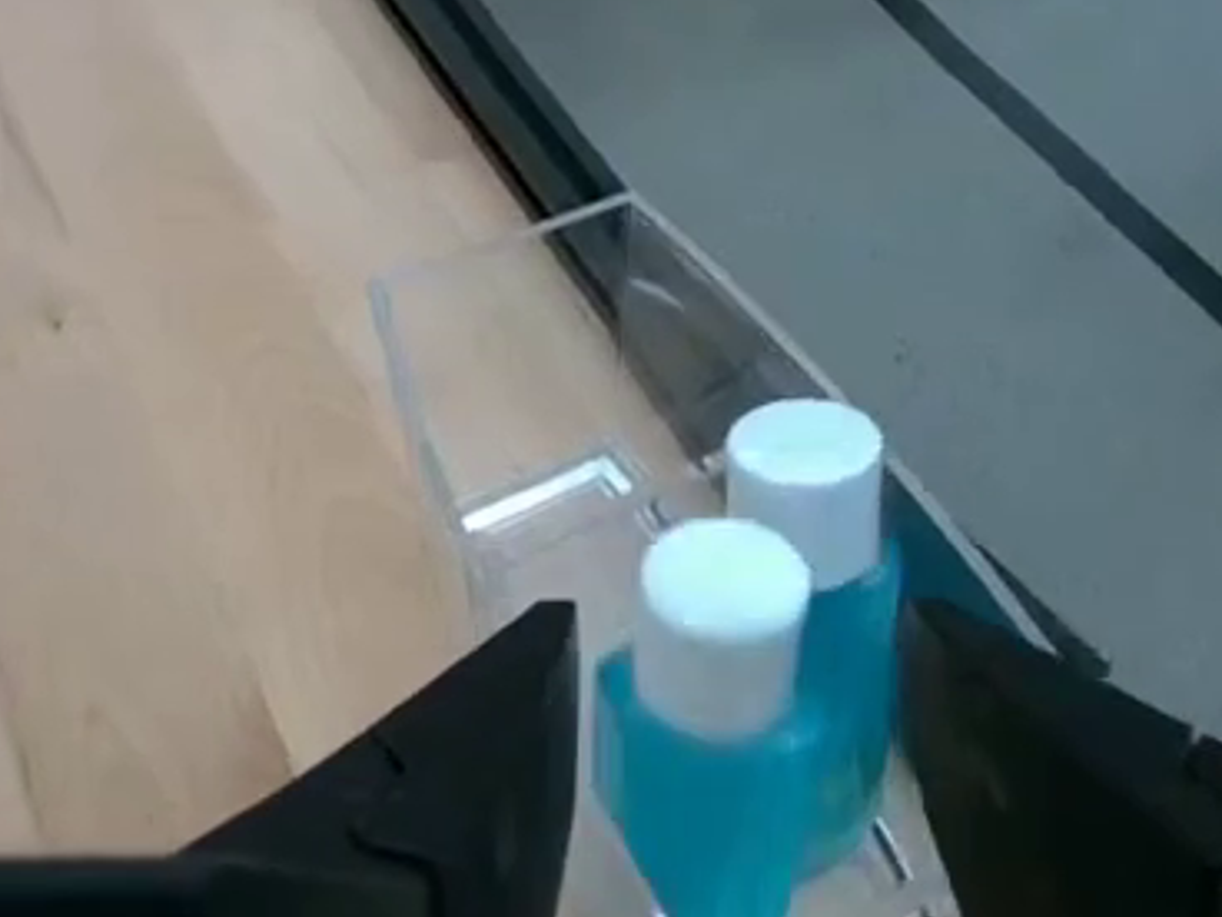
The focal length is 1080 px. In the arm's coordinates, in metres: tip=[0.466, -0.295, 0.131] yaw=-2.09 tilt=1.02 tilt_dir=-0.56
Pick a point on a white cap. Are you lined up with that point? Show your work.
White cap: pixel (722, 573)
Spot straight below the gripper: (735, 654)
Offset right in the picture ≈ -0.001 m
Offset up in the picture ≈ 0.010 m
Picture right, in the arm's axes = (cos(yaw), sin(yaw)) = (cos(-2.09), sin(-2.09)) = (-0.496, -0.868)
Picture up, in the arm's axes = (-sin(yaw), cos(yaw)) = (0.868, -0.496)
Move = offset right × picture right + offset up × picture up = -0.001 × (-0.496, -0.868) + 0.010 × (0.868, -0.496) = (0.009, -0.004) m
New position = tip + move = (0.466, -0.295) + (0.009, -0.004) = (0.475, -0.299) m
Length of the move = √(0.009² + (-0.004)²) = 0.010 m
Lined up (within 0.02 m)? 0.010 < 0.02, so yes
